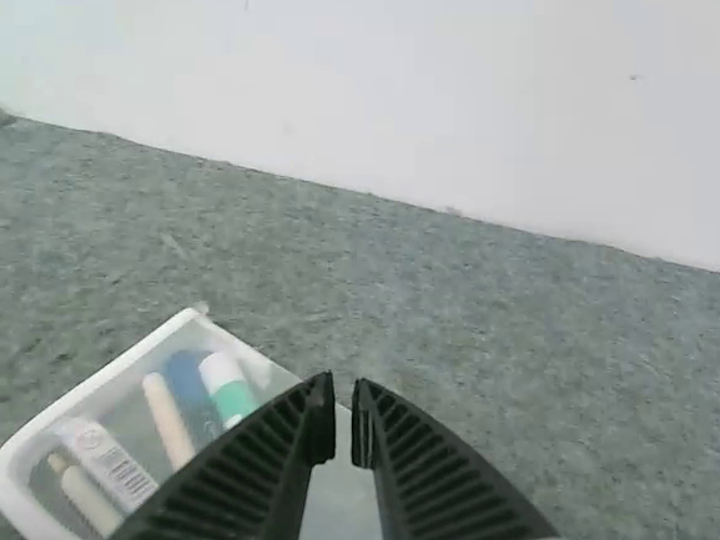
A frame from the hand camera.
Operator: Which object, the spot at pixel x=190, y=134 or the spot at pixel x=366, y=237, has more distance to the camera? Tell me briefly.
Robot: The spot at pixel x=190, y=134 is the farther one.
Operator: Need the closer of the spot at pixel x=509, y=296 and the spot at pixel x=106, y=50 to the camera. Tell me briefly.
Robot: The spot at pixel x=509, y=296 is the nearer one.
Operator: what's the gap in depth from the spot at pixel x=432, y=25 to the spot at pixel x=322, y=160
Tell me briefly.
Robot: Roughly 3.4 inches.
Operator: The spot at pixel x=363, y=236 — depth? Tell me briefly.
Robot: I'd estimate 16.4 inches.
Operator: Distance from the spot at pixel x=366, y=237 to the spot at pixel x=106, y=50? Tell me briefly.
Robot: Close to 10.0 inches.
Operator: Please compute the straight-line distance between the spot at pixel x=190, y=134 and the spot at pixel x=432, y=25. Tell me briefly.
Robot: The distance is about 8.7 inches.
